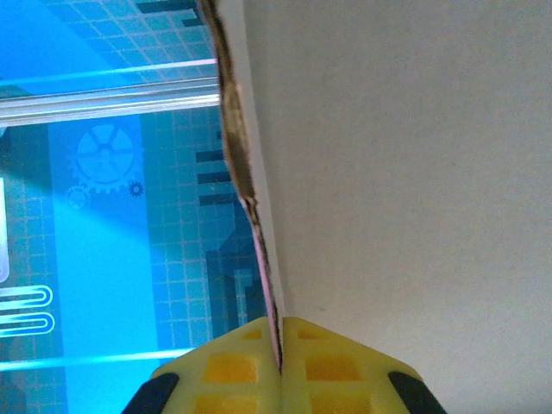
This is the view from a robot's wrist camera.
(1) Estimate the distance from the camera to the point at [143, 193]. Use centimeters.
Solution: About 66.5 cm.
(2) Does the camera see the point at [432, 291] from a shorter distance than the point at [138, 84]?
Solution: Yes.
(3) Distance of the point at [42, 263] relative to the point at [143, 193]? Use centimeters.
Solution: About 24.6 cm.
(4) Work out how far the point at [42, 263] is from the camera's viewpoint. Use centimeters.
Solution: About 66.6 cm.
